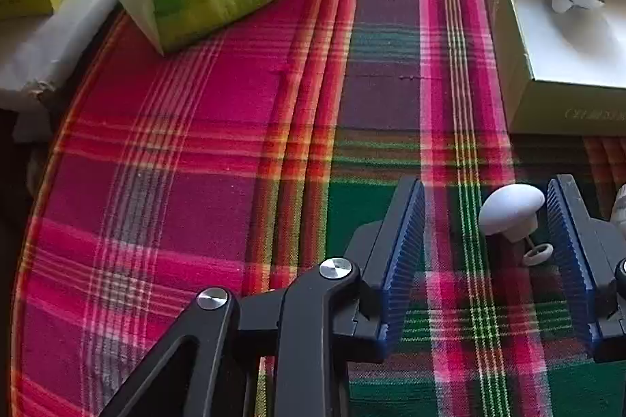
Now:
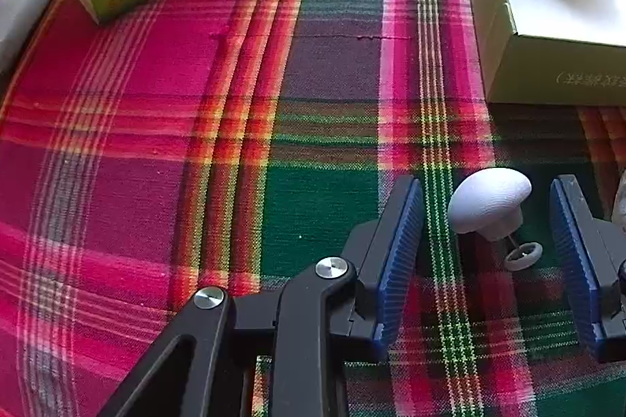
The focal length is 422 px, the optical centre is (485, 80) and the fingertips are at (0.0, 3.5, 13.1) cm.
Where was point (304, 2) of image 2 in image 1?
[352, 45]
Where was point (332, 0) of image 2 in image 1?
[376, 44]
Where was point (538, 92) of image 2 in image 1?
[551, 125]
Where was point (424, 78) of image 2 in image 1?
[456, 112]
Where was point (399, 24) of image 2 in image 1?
[434, 67]
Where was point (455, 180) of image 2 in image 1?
[484, 195]
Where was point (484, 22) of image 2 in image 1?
[506, 67]
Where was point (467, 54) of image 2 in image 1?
[492, 93]
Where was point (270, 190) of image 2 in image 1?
[332, 202]
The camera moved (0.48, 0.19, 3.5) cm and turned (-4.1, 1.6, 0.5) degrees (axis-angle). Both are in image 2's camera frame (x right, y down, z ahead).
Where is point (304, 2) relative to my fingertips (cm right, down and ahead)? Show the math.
In image 1: (352, 45)
Lens distortion: too large to triangulate
Depth ≈ 16.9 cm
Right of the camera ≈ -7.9 cm
Down from the camera ≈ -3.4 cm
Offset = (right, down, depth) − fingertips = (-7.9, -3.4, 16.9) − (0.0, 3.5, 13.1) = (-7.9, -6.9, 3.8) cm
If I closed now, would that point be between the fingertips? no
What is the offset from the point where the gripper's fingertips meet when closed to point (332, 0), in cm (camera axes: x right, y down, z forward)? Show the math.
In image 1: (376, 44)
Lens distortion: too large to triangulate
Depth ≈ 17.3 cm
Right of the camera ≈ -6.7 cm
Down from the camera ≈ -3.5 cm
Offset = (right, down, depth) − fingertips = (-6.7, -3.5, 17.3) − (0.0, 3.5, 13.1) = (-6.7, -7.0, 4.2) cm
If I closed now, would that point be between the fingertips? no
